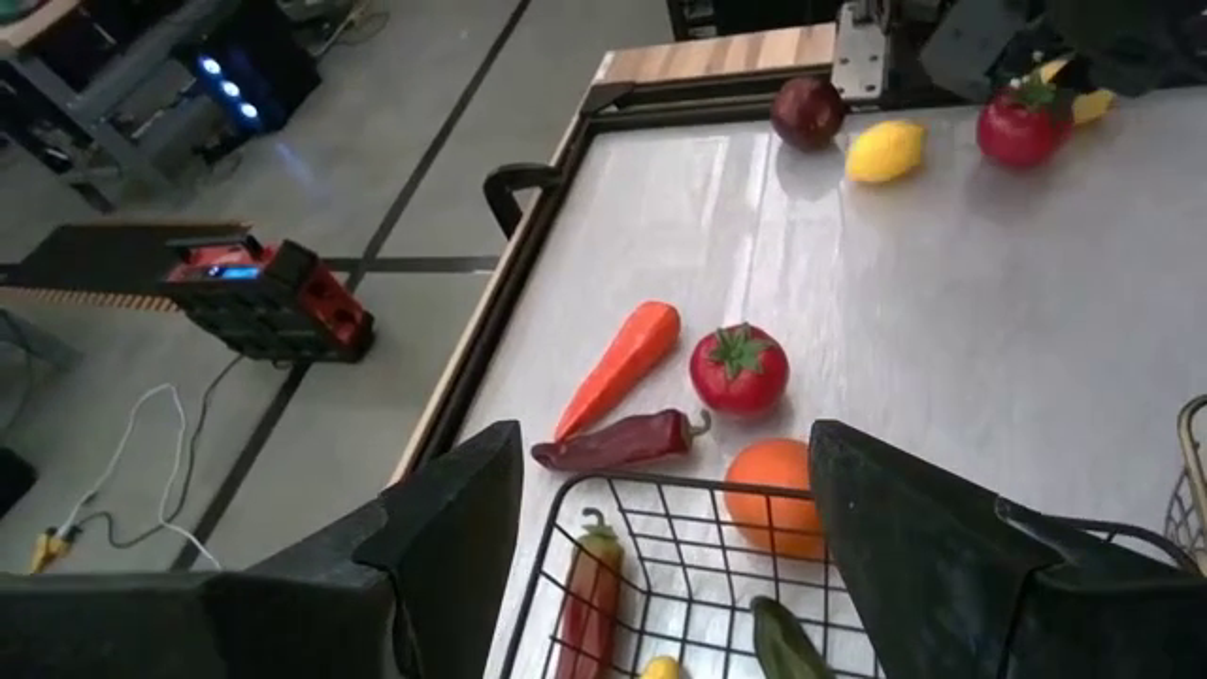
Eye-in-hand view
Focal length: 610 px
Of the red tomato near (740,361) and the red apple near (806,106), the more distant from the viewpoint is the red apple.
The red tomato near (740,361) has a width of 0.069 m.
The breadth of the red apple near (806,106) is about 0.068 m.
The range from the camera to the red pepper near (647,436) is 0.442 m.
